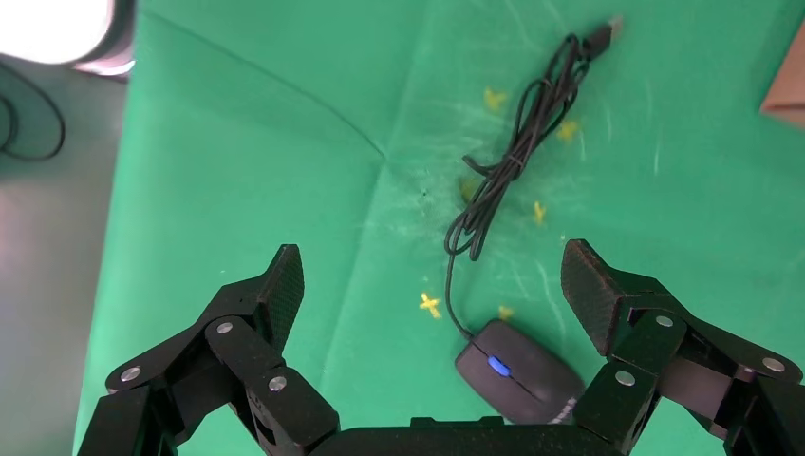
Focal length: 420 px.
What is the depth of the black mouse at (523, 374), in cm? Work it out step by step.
Real size ≈ 5.9 cm
Opposite edges: (495, 408), (546, 349)
Size in the image = sqrt((546 - 495)^2 + (408 - 349)^2) = 78 px
Depth = focal length * real size / size in the image = 420 * 5.9 / 78 = 31.8 cm
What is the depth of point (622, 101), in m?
0.276
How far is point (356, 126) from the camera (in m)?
0.266
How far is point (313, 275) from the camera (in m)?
0.290
